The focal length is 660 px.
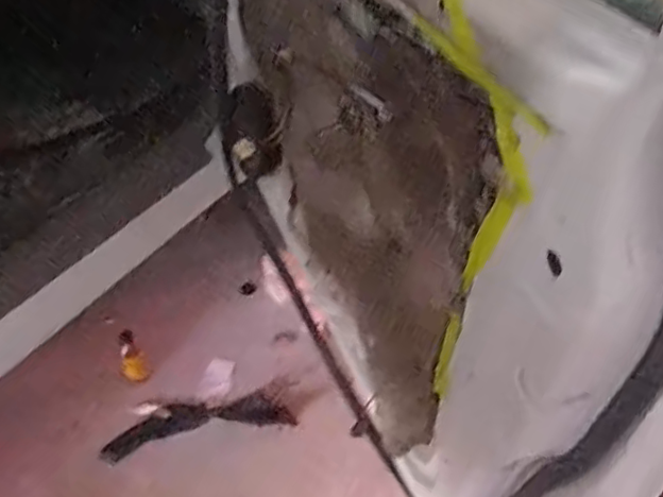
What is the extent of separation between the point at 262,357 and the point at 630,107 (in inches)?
63.49

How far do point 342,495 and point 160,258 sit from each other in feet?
2.472

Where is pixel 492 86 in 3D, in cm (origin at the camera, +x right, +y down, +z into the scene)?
(10.9, -11.0, 45.0)

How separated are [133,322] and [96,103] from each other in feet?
2.265

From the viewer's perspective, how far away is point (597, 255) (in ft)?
1.296

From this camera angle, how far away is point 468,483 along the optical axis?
2.268 feet

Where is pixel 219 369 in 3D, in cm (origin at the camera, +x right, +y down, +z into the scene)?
(-31.0, 33.3, 183.4)

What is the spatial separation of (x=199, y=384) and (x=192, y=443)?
206 mm

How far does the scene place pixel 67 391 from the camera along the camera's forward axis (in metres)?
1.653

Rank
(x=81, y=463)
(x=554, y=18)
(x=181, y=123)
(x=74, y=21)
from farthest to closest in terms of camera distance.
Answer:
1. (x=81, y=463)
2. (x=181, y=123)
3. (x=74, y=21)
4. (x=554, y=18)

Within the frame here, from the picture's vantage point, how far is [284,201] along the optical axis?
3.782ft

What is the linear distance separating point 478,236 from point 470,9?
0.169 meters

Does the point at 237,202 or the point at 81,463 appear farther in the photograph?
the point at 237,202

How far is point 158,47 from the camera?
51.15 inches

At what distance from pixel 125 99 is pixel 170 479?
0.903m

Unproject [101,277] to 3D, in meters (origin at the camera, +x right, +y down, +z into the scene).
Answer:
(-0.430, 0.055, 1.240)

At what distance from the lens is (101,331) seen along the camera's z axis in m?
1.683

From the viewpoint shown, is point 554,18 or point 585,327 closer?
point 554,18

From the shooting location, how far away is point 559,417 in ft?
1.756

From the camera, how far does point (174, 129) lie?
138.7 centimetres

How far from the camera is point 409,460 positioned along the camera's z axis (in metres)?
0.804

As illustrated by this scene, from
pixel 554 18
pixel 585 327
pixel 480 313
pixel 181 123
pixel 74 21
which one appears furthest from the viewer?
pixel 181 123

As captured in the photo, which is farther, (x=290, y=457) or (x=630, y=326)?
(x=290, y=457)
